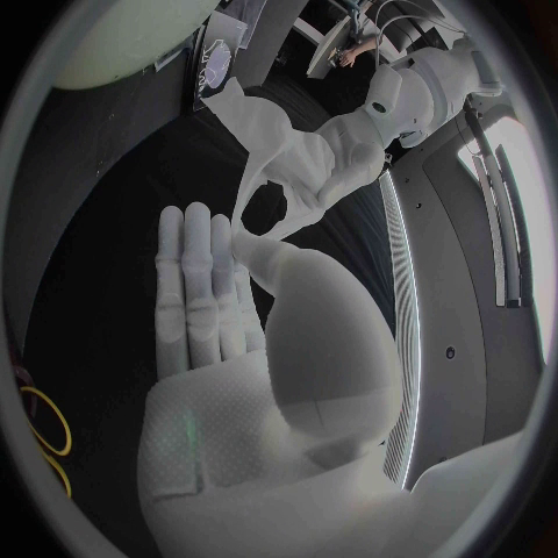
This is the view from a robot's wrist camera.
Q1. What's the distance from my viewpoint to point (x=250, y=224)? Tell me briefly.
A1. The depth is 63.8 cm.

